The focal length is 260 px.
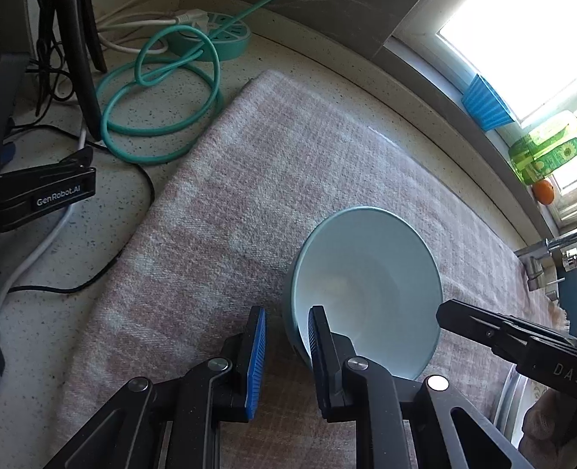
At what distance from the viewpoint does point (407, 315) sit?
153 millimetres

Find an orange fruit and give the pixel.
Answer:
(543, 192)

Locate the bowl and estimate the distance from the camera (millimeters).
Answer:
(367, 286), 162 millimeters

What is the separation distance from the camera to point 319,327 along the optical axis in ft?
0.324

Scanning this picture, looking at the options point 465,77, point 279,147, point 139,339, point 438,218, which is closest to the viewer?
point 139,339

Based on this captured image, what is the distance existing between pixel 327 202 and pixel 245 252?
8.3cm

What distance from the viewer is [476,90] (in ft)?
1.067

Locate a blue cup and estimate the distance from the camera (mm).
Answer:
(485, 102), 320 mm

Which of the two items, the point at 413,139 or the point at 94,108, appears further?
the point at 413,139

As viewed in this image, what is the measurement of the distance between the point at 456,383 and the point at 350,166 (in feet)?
0.843

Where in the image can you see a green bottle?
(550,149)

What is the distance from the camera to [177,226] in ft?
0.534

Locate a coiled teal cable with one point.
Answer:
(159,102)

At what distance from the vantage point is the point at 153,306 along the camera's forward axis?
5.61 inches

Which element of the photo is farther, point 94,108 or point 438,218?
point 438,218

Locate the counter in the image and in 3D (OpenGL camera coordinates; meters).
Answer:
(77, 270), at (-0.158, -0.025, -0.149)

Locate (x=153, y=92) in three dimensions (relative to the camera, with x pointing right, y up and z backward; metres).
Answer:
(-0.145, 0.156, -0.230)

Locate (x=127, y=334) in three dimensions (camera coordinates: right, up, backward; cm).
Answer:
(-9.7, -5.9, -12.9)

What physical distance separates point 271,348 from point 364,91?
15.95 inches

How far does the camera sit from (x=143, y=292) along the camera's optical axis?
0.465ft

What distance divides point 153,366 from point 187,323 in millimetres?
36

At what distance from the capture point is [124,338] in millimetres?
128

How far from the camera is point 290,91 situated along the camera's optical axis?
255mm
